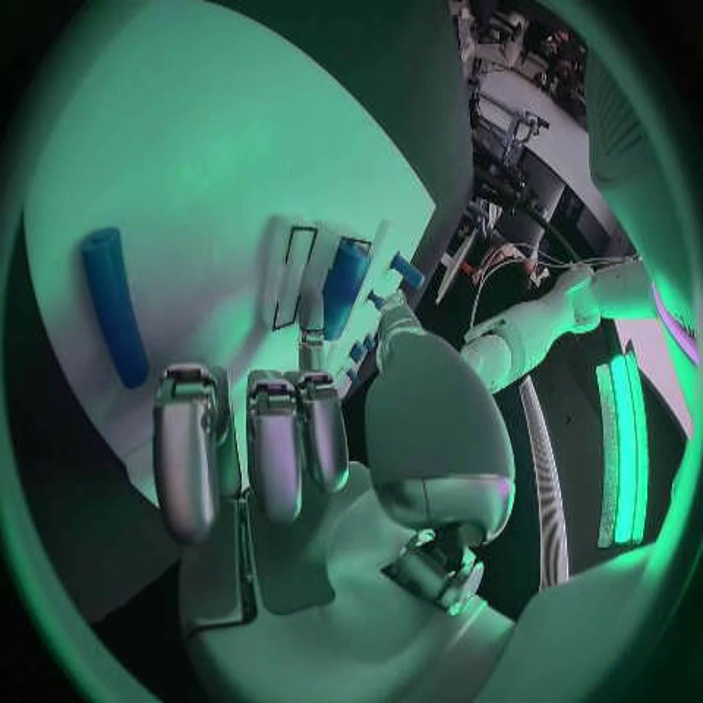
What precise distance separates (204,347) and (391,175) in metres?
0.17

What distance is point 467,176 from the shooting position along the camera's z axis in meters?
0.32

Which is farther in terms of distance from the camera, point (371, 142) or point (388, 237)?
point (388, 237)

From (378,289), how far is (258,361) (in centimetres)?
16.3

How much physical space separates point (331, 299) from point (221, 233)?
0.252 feet

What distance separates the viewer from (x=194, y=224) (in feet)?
0.20

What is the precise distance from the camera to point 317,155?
0.09 m

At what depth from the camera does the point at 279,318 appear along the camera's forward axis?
0.12 meters

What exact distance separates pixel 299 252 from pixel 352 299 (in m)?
0.05

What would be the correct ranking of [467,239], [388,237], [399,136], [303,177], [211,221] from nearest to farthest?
[211,221] < [303,177] < [399,136] < [388,237] < [467,239]

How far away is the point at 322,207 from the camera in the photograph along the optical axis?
0.11 meters

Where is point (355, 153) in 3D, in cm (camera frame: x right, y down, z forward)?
(0.6, -10.0, 10.1)

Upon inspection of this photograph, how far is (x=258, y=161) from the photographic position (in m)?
0.07

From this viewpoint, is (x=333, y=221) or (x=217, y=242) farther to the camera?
(x=333, y=221)

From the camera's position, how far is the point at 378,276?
22.0cm

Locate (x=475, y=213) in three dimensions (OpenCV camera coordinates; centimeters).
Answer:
(81.6, -69.5, 97.3)

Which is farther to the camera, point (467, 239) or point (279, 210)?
point (467, 239)

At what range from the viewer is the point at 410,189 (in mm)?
175

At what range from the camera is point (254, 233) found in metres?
0.09

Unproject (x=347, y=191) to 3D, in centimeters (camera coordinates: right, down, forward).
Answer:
(0.1, -8.6, 11.6)

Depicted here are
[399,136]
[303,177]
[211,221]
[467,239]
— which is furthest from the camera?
[467,239]

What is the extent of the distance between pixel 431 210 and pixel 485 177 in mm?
353

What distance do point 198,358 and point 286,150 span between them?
99 millimetres
